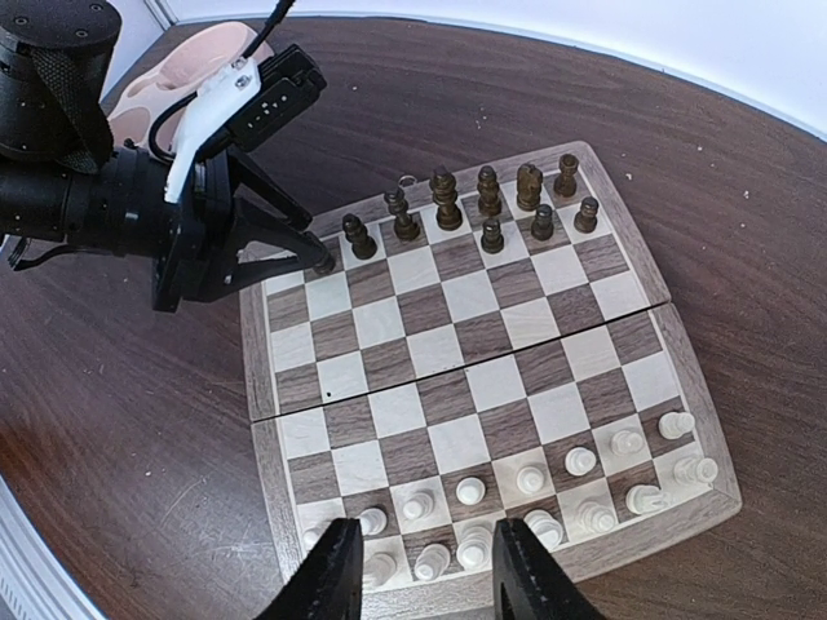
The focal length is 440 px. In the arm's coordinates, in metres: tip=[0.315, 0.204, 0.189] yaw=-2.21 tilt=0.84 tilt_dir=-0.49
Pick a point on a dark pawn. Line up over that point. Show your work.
Dark pawn: pixel (363, 244)
Going straight down, the gripper lands at: (470, 510)
Offset right in the picture ≈ -0.062 m
Offset up in the picture ≈ 0.168 m
Picture right, in the arm's axes = (cos(yaw), sin(yaw)) = (cos(-2.21), sin(-2.21)) = (-0.597, -0.803)
Picture up, in the arm's axes = (-sin(yaw), cos(yaw)) = (0.803, -0.597)
Move = offset right × picture right + offset up × picture up = -0.062 × (-0.597, -0.803) + 0.168 × (0.803, -0.597) = (0.172, -0.051) m
Target = tip + move = (0.315, 0.204) + (0.172, -0.051) = (0.487, 0.153) m
Length of the move = √(0.172² + (-0.051)²) = 0.179 m
Lined up before moving (within 0.02 m)? 0.179 ≥ 0.02, so no
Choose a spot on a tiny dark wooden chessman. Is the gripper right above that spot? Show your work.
Tiny dark wooden chessman: pixel (443, 181)
Going straight down, the gripper lands at: (470, 510)
Offset right in the picture ≈ -0.004 m
Offset up in the picture ≈ 0.184 m
Picture right, in the arm's axes = (cos(yaw), sin(yaw)) = (cos(-2.21), sin(-2.21)) = (-0.597, -0.803)
Picture up, in the arm's axes = (-sin(yaw), cos(yaw)) = (0.803, -0.597)
Move = offset right × picture right + offset up × picture up = -0.004 × (-0.597, -0.803) + 0.184 × (0.803, -0.597) = (0.150, -0.107) m
Target = tip + move = (0.315, 0.204) + (0.150, -0.107) = (0.465, 0.097) m
Length of the move = √(0.150² + (-0.107)²) = 0.184 m
Lined up (within 0.02 m)? 0.184 ≥ 0.02, so no
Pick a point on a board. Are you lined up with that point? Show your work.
Board: pixel (535, 393)
Going straight down, the gripper lands at: (470, 510)
Offset right in the picture ≈ 0.040 m
Offset up in the picture ≈ 0.066 m
Picture right, in the arm's axes = (cos(yaw), sin(yaw)) = (cos(-2.21), sin(-2.21)) = (-0.597, -0.803)
Picture up, in the arm's axes = (-sin(yaw), cos(yaw)) = (0.803, -0.597)
Move = offset right × picture right + offset up × picture up = 0.040 × (-0.597, -0.803) + 0.066 × (0.803, -0.597) = (0.029, -0.072) m
Target = tip + move = (0.315, 0.204) + (0.029, -0.072) = (0.344, 0.132) m
Length of the move = √(0.029² + (-0.072)²) = 0.078 m
Lined up (within 0.02 m)? 0.078 ≥ 0.02, so no
